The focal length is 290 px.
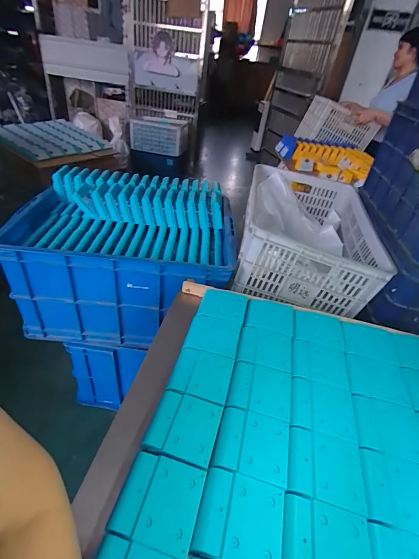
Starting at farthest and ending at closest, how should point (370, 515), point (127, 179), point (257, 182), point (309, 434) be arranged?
point (257, 182) > point (127, 179) > point (309, 434) > point (370, 515)

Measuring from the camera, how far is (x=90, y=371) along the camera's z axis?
1.15 metres

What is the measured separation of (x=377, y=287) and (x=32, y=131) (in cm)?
238.7

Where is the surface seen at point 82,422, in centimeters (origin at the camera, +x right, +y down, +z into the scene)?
(-54.6, 61.1, 125.4)

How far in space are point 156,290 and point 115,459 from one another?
522mm

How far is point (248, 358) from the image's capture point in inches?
24.49

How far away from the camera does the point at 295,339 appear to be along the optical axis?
0.68 m

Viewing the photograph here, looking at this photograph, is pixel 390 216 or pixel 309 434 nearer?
pixel 309 434

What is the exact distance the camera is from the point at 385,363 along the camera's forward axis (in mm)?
657

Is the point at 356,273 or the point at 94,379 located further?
the point at 94,379

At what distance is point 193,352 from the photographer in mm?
616

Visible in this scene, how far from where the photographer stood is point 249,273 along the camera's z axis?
0.91m

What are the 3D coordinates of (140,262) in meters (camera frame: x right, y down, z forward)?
(-0.202, -0.051, 0.850)

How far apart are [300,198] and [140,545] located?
125.1cm

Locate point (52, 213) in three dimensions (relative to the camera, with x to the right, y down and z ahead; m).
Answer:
(-0.585, -0.247, 1.070)

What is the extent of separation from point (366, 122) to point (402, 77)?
51.1 cm

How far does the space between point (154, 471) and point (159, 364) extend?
0.644 ft

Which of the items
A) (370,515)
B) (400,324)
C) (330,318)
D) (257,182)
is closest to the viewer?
(370,515)

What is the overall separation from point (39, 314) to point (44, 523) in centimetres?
85.0

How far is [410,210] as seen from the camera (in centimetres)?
80.8

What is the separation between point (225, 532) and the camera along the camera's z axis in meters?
0.40

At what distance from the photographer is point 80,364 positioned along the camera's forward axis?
112.9cm

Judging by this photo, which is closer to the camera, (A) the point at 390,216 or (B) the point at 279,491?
(B) the point at 279,491
